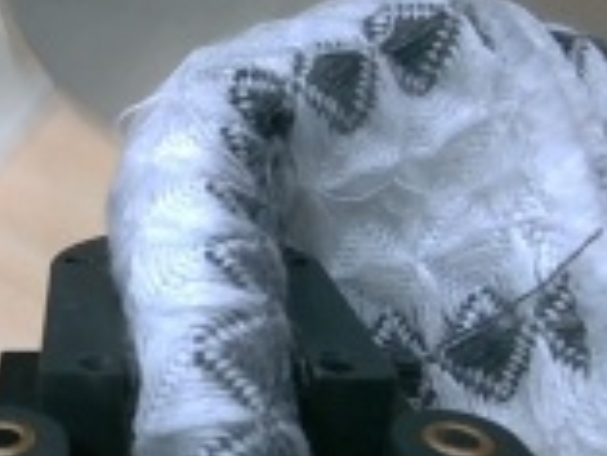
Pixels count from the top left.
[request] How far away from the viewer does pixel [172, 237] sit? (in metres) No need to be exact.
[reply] 0.08 metres
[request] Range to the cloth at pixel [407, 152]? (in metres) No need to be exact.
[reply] 0.10 metres
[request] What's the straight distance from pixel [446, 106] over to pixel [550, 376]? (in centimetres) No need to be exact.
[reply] 3 centimetres
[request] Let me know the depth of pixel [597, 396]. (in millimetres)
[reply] 99 millimetres
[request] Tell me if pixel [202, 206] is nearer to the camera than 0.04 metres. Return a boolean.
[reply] false
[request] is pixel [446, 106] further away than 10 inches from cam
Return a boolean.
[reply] false
